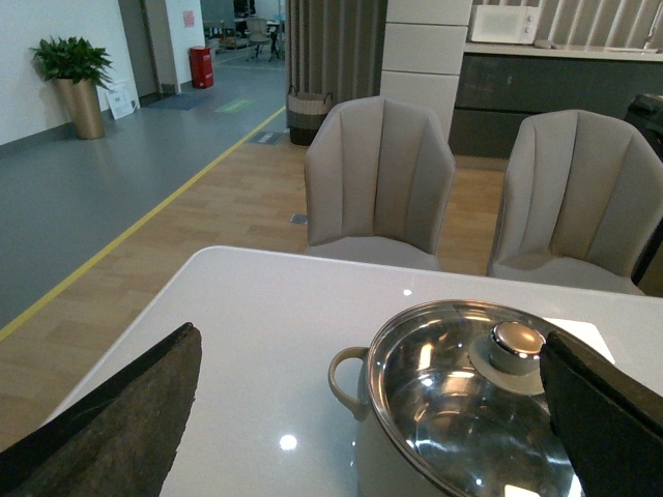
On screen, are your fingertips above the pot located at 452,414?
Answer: Yes.
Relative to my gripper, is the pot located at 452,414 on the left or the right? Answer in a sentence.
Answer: In this image, the pot located at 452,414 sits on the gripper's right.
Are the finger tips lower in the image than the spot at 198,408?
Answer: No.
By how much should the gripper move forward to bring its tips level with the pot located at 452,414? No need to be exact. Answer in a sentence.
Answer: In the gripper's forward direction, the gap from the tips to the pot located at 452,414 measures 22 cm.
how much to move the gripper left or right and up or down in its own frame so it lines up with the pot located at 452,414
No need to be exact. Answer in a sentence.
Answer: In gripper coordinates, pointing the fingers straight at the pot located at 452,414 calls for a shift of 12 cm right and 30 cm down.
